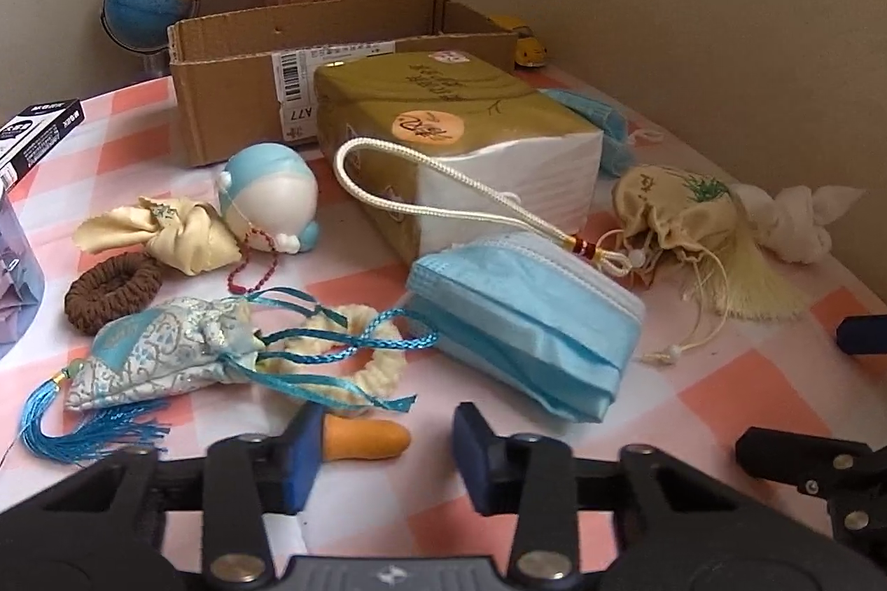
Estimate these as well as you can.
<question>What length does the blue mask at x=515, y=308 have? Tell me briefly.</question>
<answer>8.0 cm end to end.</answer>
<question>Could you work out the distance between the orange earplug at x=348, y=437 and the blue mask at x=515, y=308? Tell me briefly.</question>
<answer>About 6.8 cm, straight-line.</answer>
<question>What's the camera depth reading for the cream scrunchie at x=379, y=377? Answer in a sentence.</question>
<answer>I'd estimate 17.4 cm.</answer>
